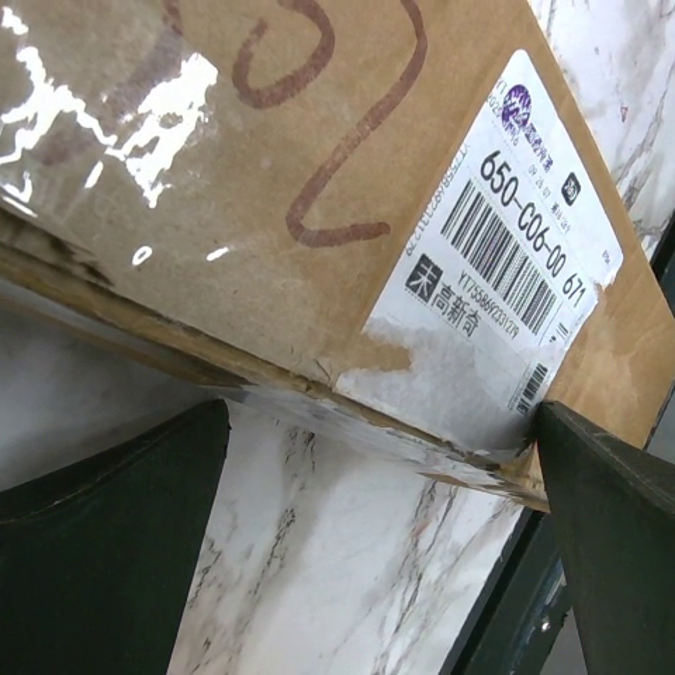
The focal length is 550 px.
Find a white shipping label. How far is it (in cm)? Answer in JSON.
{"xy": [488, 298], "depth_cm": 10.9}
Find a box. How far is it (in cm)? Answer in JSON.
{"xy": [342, 211], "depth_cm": 8.0}
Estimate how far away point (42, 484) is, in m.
0.089
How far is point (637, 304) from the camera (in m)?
0.158
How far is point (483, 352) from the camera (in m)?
0.113
